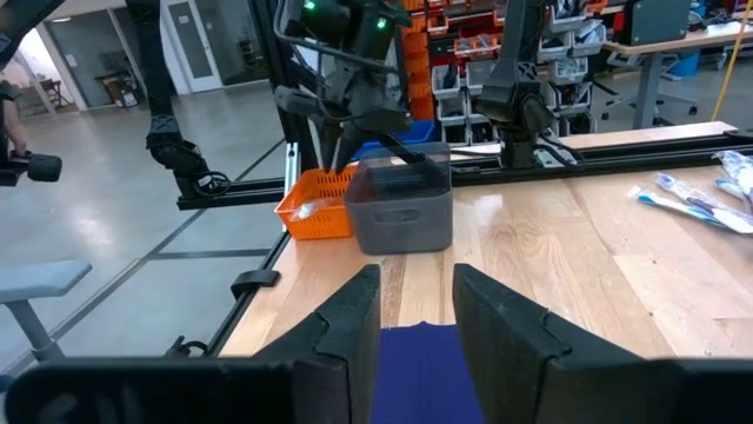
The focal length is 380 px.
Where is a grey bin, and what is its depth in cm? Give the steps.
Position in the image: (398, 204)
Endpoints: (345, 203), (450, 195)
Size in the image = sqrt((450 - 345)^2 + (203 - 195)^2) = 105 px
Actual size ≈ 12.7 cm
Depth = focal length * actual size / size in the image = 380 * 12.7 / 105 = 46.0 cm
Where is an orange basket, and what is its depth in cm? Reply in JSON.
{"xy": [318, 184], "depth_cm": 65.5}
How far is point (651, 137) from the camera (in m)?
0.66
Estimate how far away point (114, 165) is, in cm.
396.8
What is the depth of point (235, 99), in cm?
519.4
